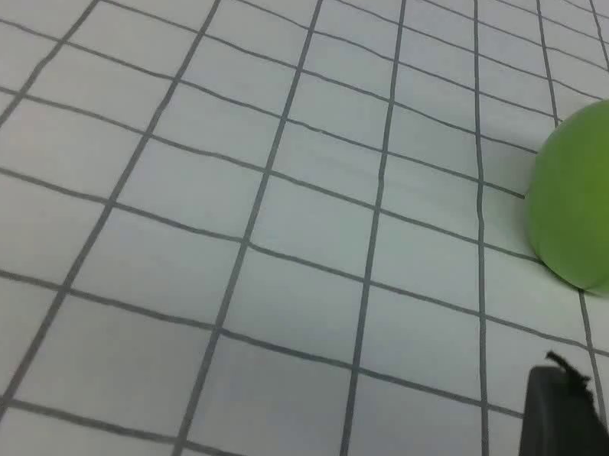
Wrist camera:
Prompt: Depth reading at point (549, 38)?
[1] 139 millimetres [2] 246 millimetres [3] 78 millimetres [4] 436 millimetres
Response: 4

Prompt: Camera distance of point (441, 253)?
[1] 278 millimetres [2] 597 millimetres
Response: 1

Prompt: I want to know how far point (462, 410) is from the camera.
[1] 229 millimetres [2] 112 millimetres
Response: 1

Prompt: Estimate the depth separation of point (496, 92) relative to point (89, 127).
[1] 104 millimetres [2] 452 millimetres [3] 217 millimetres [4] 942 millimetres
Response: 1

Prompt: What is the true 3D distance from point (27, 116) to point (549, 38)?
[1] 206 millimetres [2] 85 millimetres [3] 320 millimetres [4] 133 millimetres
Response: 3

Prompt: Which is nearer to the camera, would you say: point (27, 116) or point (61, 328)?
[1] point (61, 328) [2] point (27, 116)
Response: 1

